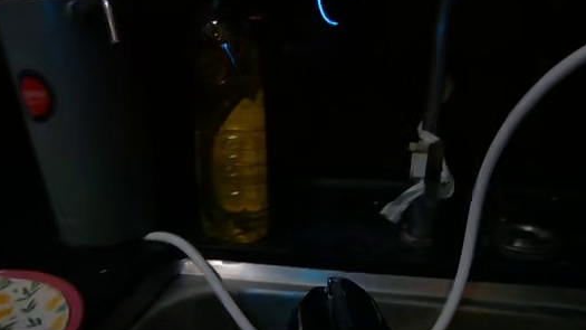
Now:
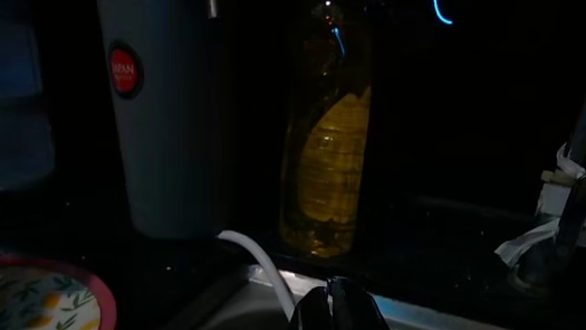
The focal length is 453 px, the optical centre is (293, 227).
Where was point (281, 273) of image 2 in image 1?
[209, 262]
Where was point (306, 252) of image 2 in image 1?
[228, 240]
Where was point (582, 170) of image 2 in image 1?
[436, 138]
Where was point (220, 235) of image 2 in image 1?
[147, 237]
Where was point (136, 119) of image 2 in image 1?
[53, 139]
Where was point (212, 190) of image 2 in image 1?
[135, 197]
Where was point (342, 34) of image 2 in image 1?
[230, 48]
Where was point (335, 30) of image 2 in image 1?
[224, 45]
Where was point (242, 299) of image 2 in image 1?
[176, 289]
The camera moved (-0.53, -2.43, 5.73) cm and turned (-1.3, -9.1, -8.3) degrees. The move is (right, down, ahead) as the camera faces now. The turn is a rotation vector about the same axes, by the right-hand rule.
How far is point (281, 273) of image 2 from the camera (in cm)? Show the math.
Same point in image 1: (209, 262)
Lens distortion: small
With the camera's turn undone = (209, 262) rotated by (1.3, 9.1, 8.3) degrees = (278, 244)
Disparity in y = 244 - 273 = -29 px
Pixels from centre = 244 - 227 = 17 px
Depth = (focal length * move down - pixels from centre * move ahead) / disparity = (453 * (-2.43) - 17 * 5.73) / (-29) = (-1100.79 - 97.41) / (-29) = -1198.2 / (-29) = 41.3 cm
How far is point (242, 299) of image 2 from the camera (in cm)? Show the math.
Same point in image 1: (176, 289)
Lens distortion: small
With the camera's turn undone = (176, 289) rotated by (1.3, 9.1, 8.3) degrees = (244, 265)
Disparity in y = 265 - 299 = -34 px
Pixels from centre = 265 - 227 = 38 px
Depth = (focal length * move down - pixels from centre * move ahead) / disparity = (453 * (-2.43) - 38 * 5.73) / (-34) = (-1100.79 - 217.74) / (-34) = -1318.53 / (-34) = 38.8 cm
